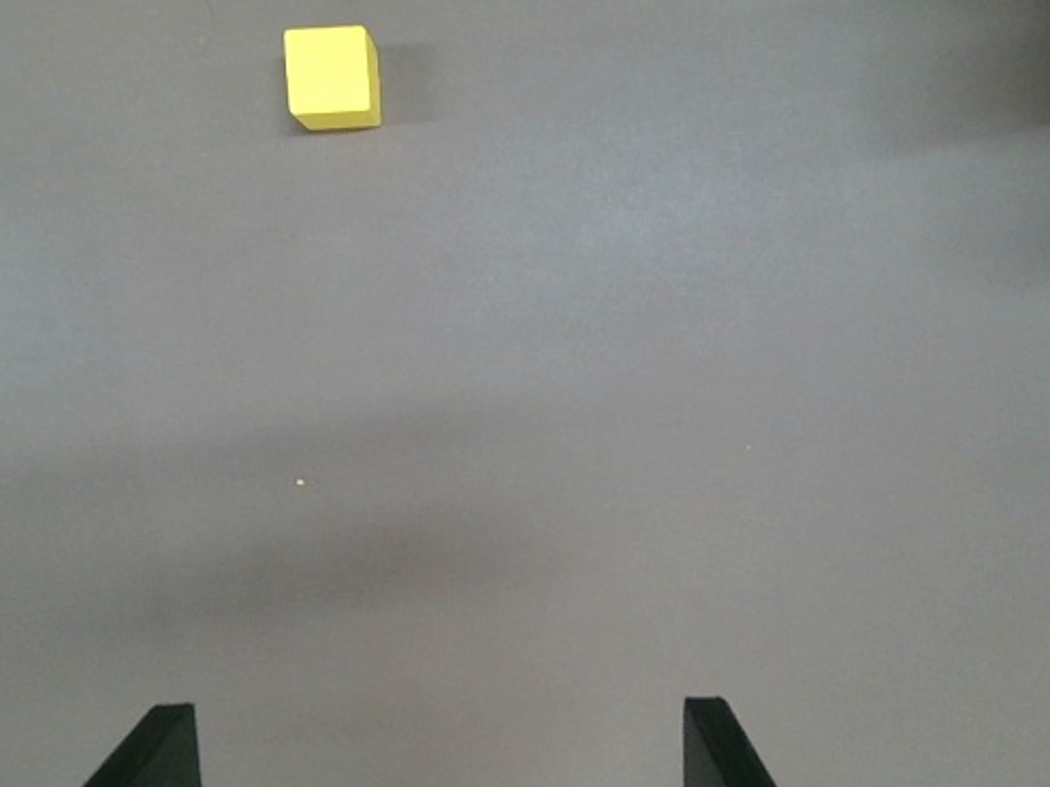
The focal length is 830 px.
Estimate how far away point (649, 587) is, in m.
0.575
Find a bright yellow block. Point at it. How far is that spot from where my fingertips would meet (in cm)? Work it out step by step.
Where the fingertips would meet: at (441, 715), depth ≈ 16.4 cm
Bright yellow block: at (331, 60), depth ≈ 48.1 cm
Forward = object depth − fingertip depth = 48.1 − 16.4 = 31.7 cm
Right of the fingertips ≈ -8.5 cm
Down from the fingertips ≈ -26.7 cm
Straight-line distance = √(forward² + right² + down²) = √(31.7² + (-8.5)² + (-26.7)²) = 42.3 cm
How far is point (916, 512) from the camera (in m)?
0.564
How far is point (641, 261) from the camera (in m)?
0.545
